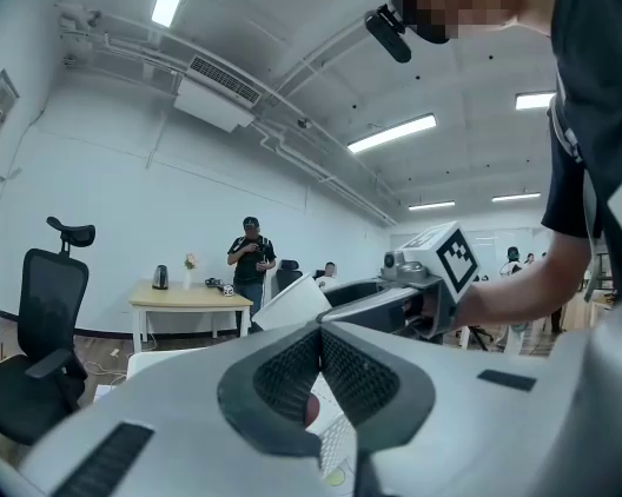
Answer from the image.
Question: At what distance from the camera does the surface at (419, 218) appear? Answer in metres. Tell me briefly.
Answer: Maybe 5.10 m.

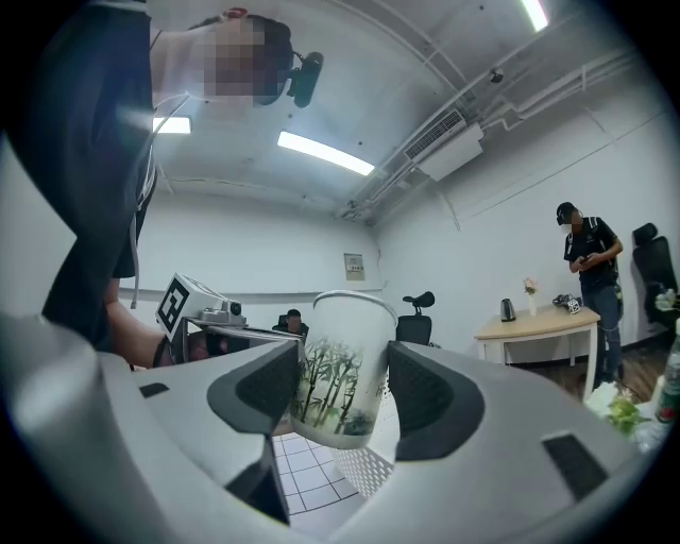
Question: At what distance from the camera does the surface at (475, 319) appear? Answer in metres. Tell me briefly.
Answer: Maybe 1.81 m.

